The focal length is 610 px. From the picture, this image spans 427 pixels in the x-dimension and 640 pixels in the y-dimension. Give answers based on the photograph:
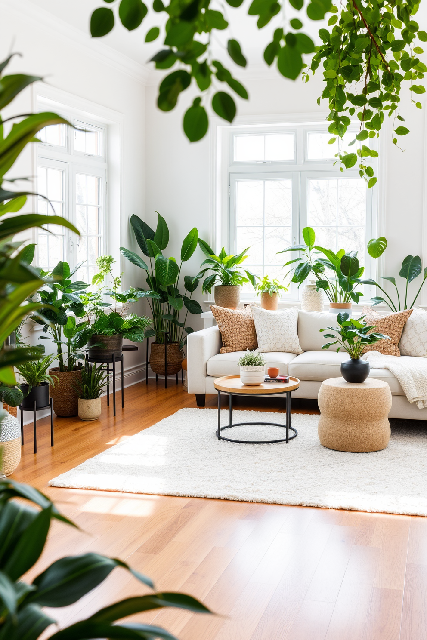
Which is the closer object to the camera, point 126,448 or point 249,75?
point 126,448

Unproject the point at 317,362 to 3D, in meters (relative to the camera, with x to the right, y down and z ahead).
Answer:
(0.83, 0.34, 4.93)

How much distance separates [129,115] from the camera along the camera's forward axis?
6.20 metres

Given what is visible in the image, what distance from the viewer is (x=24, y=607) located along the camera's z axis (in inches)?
28.7

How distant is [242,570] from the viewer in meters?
2.41

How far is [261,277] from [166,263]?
113 centimetres

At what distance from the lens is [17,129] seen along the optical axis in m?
0.75

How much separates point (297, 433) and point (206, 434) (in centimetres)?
64

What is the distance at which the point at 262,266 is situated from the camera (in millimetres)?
6516

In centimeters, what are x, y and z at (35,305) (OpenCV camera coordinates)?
(-21, -2, 73)

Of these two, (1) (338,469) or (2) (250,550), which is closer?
(2) (250,550)

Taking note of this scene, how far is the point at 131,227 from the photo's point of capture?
20.8 feet

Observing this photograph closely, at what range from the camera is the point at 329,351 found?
5.37 metres

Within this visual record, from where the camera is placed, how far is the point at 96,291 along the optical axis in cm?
572

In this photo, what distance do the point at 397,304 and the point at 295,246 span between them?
1.16 m

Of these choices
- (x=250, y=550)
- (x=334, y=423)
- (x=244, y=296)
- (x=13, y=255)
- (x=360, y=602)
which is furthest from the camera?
(x=244, y=296)

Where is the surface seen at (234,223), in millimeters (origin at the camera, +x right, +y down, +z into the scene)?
(228, -1039, 6574)

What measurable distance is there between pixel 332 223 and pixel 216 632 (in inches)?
193

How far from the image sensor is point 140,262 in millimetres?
6129

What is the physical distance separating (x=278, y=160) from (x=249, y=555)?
4703 mm

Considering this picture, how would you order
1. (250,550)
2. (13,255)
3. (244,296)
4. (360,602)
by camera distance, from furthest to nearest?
(244,296) → (13,255) → (250,550) → (360,602)

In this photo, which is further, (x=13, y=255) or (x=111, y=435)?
(x=111, y=435)

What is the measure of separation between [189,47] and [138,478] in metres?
3.07
